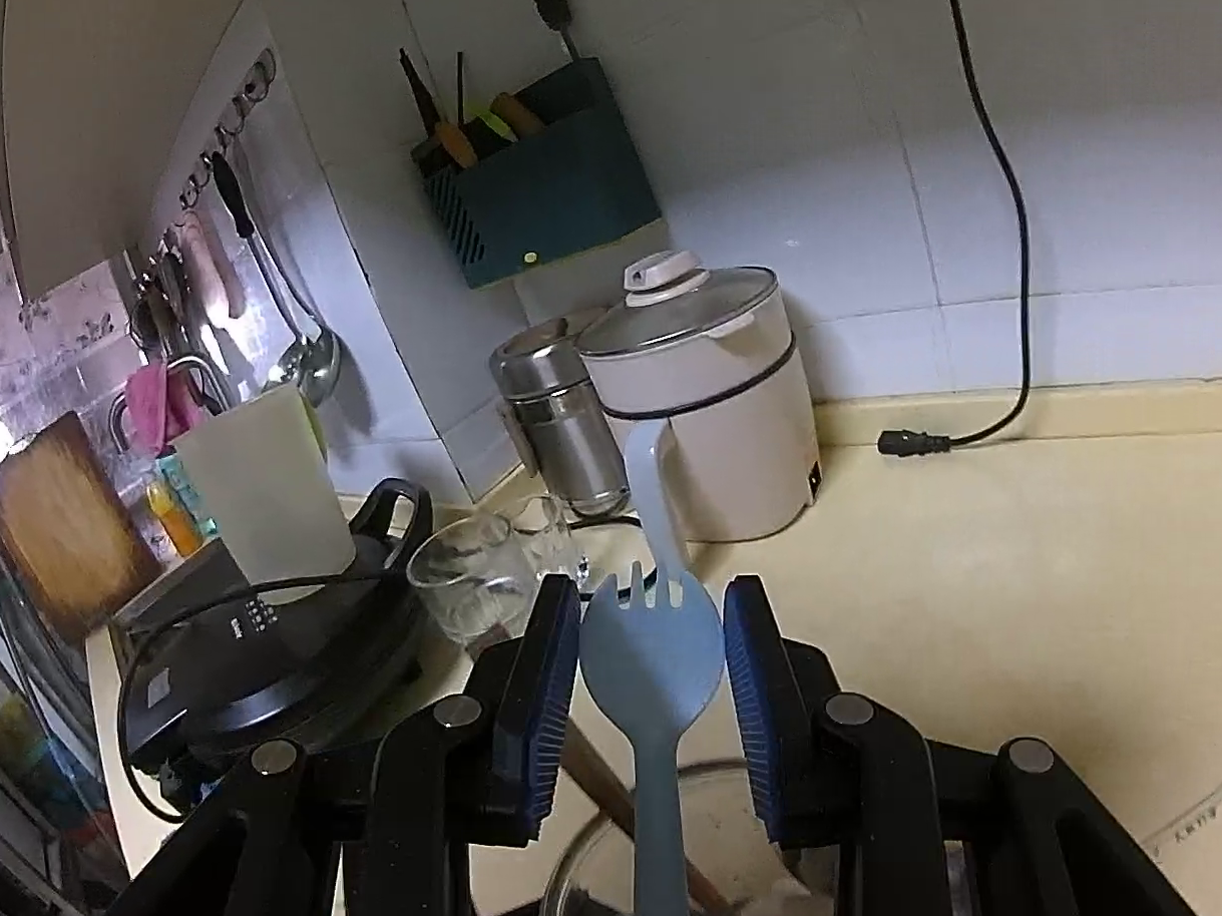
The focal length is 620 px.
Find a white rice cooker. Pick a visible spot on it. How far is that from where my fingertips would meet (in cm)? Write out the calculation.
Where the fingertips would meet: pixel (650, 610), depth ≈ 12.9 cm
White rice cooker: pixel (701, 350), depth ≈ 41.4 cm
Ahead = object depth - fingertip depth = 41.4 - 12.9 = 28.5 cm
Right of the fingertips ≈ 3.7 cm
Down from the fingertips ≈ -9.7 cm
Distance = √(ahead² + right² + down²) = √(28.5² + 3.7² + (-9.7)²) = 30.3 cm
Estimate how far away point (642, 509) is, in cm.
44.0
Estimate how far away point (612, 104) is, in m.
0.496
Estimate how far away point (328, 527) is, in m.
0.478
